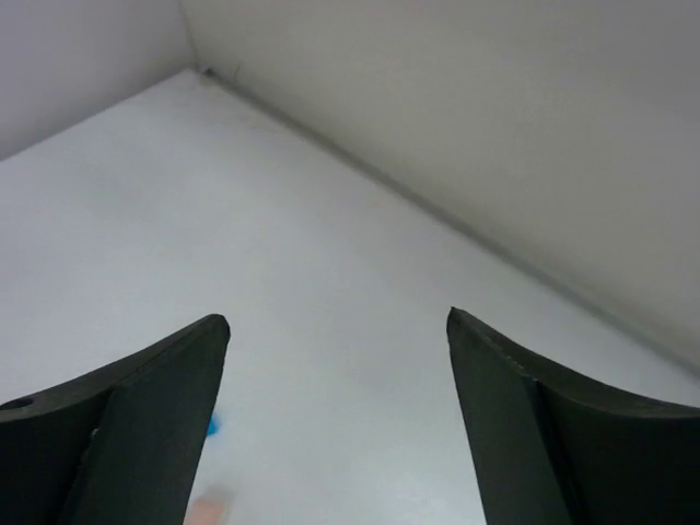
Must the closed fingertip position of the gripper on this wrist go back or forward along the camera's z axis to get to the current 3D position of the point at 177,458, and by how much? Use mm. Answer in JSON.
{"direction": "back", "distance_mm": 45}

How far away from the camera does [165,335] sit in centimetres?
45.6

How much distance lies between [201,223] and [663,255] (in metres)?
0.512

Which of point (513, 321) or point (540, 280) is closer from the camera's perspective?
point (513, 321)

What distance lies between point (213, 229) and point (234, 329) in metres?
0.146

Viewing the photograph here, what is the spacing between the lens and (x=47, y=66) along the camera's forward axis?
0.614 meters

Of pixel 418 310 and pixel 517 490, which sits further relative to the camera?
pixel 418 310

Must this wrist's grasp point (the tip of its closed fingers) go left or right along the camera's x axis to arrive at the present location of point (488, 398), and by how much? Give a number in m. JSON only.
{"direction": "right", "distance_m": 0.037}

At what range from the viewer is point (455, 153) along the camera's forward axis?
0.512 meters

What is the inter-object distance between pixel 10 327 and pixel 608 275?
2.130 feet

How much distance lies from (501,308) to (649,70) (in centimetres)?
26.1

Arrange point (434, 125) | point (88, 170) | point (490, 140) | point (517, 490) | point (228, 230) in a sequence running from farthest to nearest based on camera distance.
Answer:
point (88, 170), point (228, 230), point (434, 125), point (490, 140), point (517, 490)

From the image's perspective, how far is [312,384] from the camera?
43.0cm

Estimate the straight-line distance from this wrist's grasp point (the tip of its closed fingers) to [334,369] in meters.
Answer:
0.304

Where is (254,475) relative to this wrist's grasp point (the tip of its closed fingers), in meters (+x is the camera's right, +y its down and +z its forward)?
(-0.081, 0.166, 0.231)

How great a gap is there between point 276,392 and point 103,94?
585 millimetres

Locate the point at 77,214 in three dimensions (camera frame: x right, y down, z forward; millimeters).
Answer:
(-351, -65, 546)

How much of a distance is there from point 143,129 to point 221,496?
20.82 inches

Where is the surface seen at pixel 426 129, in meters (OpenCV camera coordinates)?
(0.089, -0.163, 0.518)

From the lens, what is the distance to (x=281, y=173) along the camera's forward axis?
1.974ft

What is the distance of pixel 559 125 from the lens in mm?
406

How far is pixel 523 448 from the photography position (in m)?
0.082

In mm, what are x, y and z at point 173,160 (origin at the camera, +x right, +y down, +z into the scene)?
(-254, -150, 610)

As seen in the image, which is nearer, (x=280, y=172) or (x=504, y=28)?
(x=504, y=28)

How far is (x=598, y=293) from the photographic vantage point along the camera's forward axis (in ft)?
1.636

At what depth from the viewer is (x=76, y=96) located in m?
0.665

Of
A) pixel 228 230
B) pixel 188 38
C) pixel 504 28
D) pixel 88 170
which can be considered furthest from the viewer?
pixel 188 38
